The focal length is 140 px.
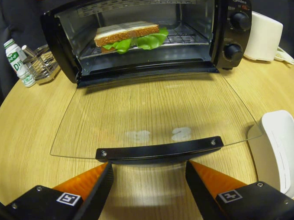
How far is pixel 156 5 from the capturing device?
0.919 feet

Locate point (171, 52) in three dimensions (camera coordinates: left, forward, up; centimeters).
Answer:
(-4.8, 25.8, 13.3)

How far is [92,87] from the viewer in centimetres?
26.2

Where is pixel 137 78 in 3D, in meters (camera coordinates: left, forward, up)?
(0.018, 0.264, 0.069)

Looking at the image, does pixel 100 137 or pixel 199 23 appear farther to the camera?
pixel 199 23

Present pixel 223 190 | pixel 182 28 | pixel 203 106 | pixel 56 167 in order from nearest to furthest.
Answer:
pixel 223 190, pixel 56 167, pixel 203 106, pixel 182 28

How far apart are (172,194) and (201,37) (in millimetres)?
302

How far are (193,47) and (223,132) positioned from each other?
20.3 centimetres

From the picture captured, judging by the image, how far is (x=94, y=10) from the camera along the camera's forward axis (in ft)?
0.668

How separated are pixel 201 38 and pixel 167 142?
0.233 metres

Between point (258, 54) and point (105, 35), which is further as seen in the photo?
point (258, 54)

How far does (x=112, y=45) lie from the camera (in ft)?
0.578

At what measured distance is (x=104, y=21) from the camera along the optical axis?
27.9cm

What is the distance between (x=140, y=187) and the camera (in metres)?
0.138

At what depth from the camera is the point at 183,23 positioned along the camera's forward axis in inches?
12.48

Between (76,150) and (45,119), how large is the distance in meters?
0.112

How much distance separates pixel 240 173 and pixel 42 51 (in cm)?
47.4

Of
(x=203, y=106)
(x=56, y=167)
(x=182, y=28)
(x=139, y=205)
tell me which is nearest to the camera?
(x=139, y=205)

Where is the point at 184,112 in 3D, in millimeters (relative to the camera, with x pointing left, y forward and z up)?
(-56, 206, -4)

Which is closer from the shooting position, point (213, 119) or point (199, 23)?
point (213, 119)

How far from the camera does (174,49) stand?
262 millimetres

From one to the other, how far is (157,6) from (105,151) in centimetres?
40.6

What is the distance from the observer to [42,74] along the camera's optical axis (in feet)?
0.984
